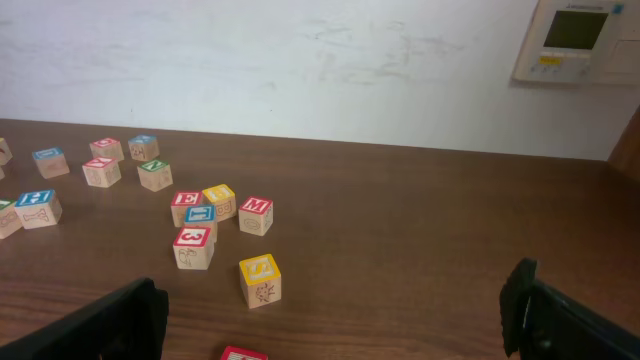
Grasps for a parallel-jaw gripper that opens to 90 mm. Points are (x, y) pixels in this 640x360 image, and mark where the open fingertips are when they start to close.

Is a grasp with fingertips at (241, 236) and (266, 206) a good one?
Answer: Yes

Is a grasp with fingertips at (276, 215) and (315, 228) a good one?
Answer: No

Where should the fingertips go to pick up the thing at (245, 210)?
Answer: [[224, 229], [286, 215]]

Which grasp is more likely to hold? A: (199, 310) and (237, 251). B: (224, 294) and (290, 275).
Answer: B

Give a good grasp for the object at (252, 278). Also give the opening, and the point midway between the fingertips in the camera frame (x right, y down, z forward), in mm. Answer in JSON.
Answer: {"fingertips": [[231, 296], [286, 279]], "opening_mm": 53, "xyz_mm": [-53, 101, 300]}

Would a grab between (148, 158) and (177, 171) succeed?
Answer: No

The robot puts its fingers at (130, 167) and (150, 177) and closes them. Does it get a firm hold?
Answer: No

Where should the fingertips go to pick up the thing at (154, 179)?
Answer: [[140, 189], [173, 172]]

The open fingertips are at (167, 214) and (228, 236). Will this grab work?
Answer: Yes

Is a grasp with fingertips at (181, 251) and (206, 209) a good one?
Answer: No

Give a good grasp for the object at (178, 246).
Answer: [[161, 227], [228, 229]]

